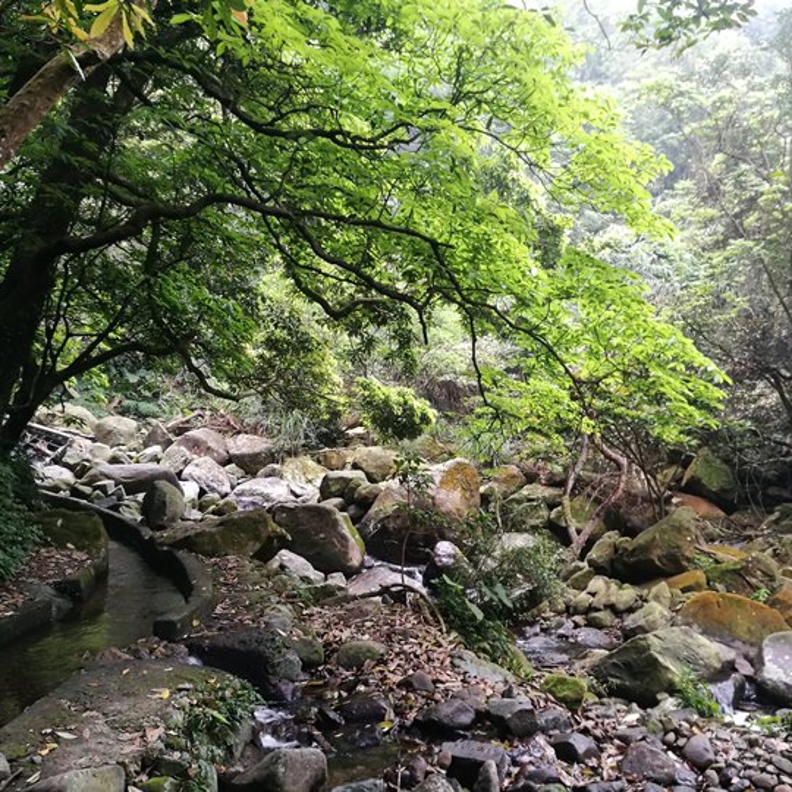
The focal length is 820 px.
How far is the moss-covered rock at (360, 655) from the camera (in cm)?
495.0
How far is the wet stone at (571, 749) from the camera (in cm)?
400.0
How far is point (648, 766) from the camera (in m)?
3.830
